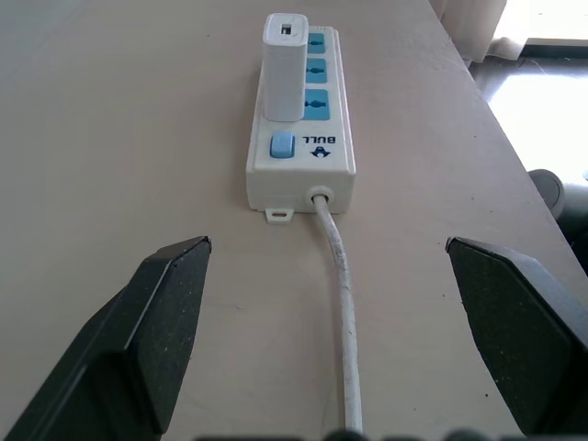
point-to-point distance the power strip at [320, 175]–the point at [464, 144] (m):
0.134
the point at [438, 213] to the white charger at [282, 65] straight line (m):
0.125
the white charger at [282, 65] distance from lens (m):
0.183
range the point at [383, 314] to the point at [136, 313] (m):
0.138
